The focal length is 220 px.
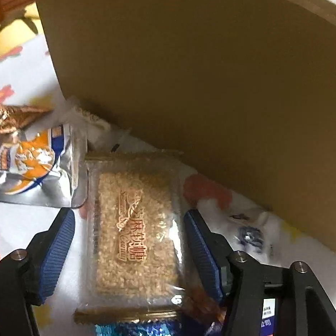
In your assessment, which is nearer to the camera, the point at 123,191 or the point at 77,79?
the point at 123,191

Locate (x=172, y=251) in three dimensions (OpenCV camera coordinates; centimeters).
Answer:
(0.3, 4.1, 10.4)

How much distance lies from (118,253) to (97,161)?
55 millimetres

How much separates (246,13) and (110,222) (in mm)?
107

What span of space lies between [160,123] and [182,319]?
0.11m

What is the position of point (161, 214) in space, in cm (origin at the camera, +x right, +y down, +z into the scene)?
(-0.3, 2.3, 10.7)

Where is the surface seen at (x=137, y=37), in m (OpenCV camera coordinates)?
(-0.012, -0.061, 0.090)

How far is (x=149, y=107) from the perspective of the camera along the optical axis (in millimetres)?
127

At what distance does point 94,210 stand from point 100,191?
11 mm

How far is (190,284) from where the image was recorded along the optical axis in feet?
0.32

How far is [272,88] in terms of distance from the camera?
0.08 m

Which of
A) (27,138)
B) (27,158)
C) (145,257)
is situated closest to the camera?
(145,257)

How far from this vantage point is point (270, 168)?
11.1 cm

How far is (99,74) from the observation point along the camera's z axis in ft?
0.41

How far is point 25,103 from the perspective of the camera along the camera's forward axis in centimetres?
17.3

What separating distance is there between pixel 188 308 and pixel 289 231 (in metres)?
0.09

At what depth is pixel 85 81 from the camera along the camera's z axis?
140 mm

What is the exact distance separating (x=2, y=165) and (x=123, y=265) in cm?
11.6

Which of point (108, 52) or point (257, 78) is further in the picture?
point (108, 52)

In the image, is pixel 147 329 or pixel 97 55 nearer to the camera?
pixel 147 329

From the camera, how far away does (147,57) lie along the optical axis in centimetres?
9.8

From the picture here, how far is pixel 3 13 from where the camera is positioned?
444 millimetres

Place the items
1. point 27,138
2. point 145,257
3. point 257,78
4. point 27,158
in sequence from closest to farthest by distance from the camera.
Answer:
point 257,78 < point 145,257 < point 27,158 < point 27,138
